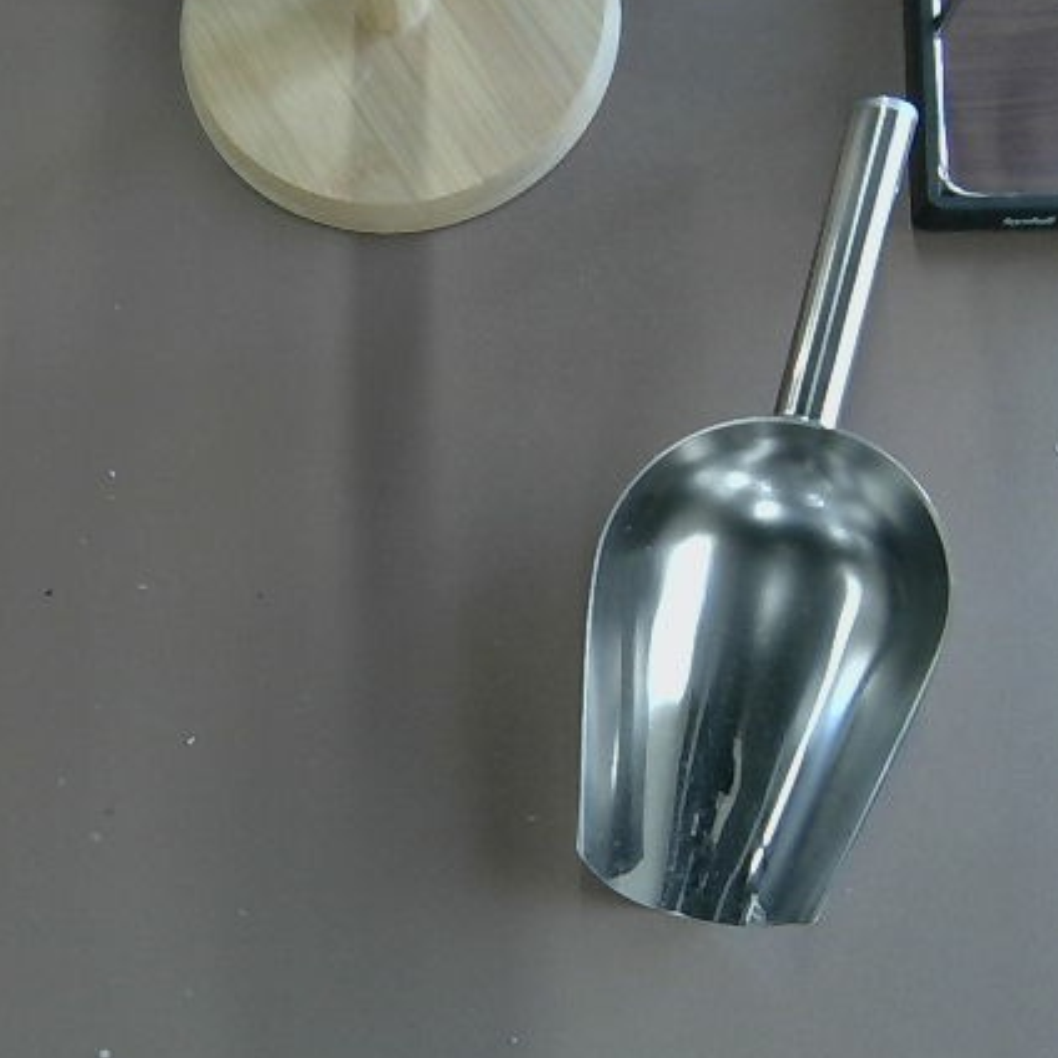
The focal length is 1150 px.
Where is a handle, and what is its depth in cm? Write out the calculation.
Position in the image: (879, 135)
Edge pixels: (805, 417), (888, 98)
Span in pixels = sqrt((888 - 805)^2 + (417 - 98)^2) = 330 px
Real span: about 9.1 cm
Distance from the camera = focal length * real span / span in pixels = 1150 * 9.1 / 330 = 31.7 cm
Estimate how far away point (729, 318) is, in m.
0.376
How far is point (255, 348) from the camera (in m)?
0.386
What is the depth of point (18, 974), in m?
0.356
